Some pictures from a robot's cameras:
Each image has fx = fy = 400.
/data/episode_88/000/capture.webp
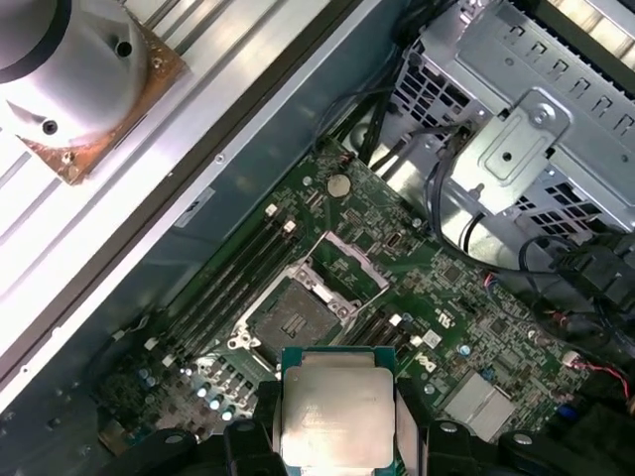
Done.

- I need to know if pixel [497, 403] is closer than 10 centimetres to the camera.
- No.
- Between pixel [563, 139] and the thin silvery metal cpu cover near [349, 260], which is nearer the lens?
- Pixel [563, 139].
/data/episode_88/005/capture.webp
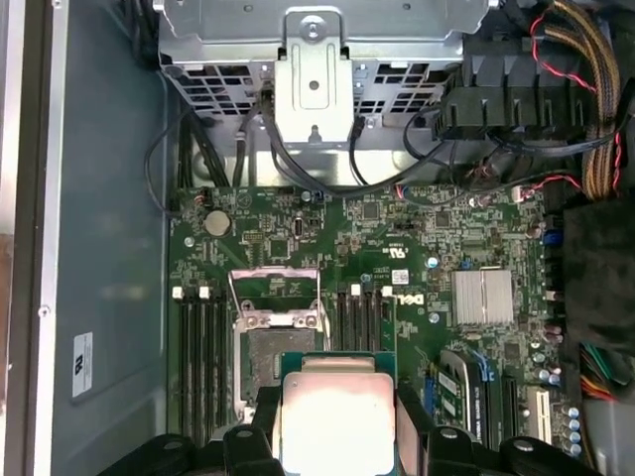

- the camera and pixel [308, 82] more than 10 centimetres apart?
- Yes.
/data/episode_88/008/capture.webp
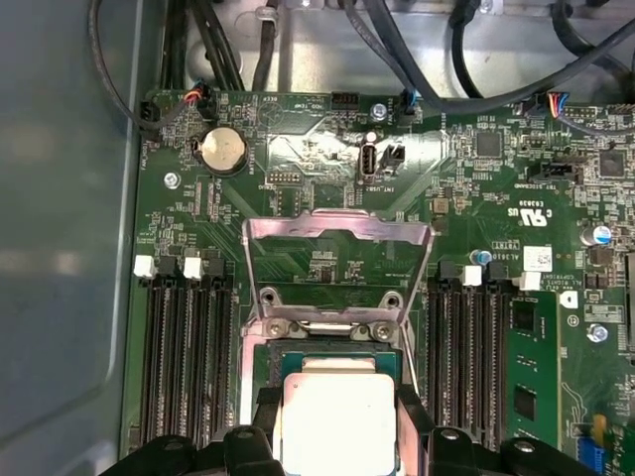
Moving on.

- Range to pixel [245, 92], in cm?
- Around 18.5 centimetres.
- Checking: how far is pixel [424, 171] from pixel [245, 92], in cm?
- Around 9.1 centimetres.
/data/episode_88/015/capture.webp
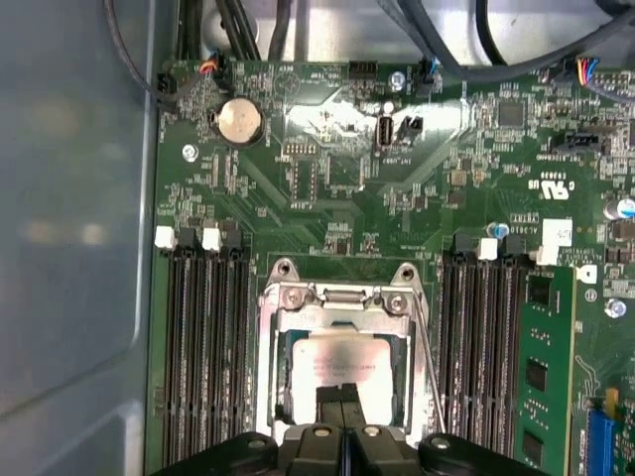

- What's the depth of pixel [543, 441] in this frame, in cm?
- Around 15.3 centimetres.
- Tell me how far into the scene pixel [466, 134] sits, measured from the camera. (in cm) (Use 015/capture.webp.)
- Around 17.8 centimetres.
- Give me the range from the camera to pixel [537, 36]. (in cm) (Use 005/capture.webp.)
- Around 23.7 centimetres.
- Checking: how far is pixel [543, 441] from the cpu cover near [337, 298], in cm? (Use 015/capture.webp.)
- Around 9.8 centimetres.
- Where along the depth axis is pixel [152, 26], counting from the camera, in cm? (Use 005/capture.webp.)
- Around 24.5 centimetres.
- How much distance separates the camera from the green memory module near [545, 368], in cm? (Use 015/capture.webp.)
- Around 15.4 centimetres.
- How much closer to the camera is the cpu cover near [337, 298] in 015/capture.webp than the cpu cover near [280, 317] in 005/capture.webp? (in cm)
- 13.2 centimetres.
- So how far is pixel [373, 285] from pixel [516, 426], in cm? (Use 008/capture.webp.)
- Around 8.2 centimetres.
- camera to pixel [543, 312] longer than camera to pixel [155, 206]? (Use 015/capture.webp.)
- No.
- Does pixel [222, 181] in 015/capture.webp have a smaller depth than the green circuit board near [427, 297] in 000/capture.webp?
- Yes.
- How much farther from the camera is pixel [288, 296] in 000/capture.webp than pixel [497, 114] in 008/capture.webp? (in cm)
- 14.8 centimetres.
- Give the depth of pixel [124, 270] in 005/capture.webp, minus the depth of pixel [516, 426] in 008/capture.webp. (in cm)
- 8.6 centimetres.
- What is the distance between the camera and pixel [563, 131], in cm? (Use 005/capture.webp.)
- Around 25.7 centimetres.
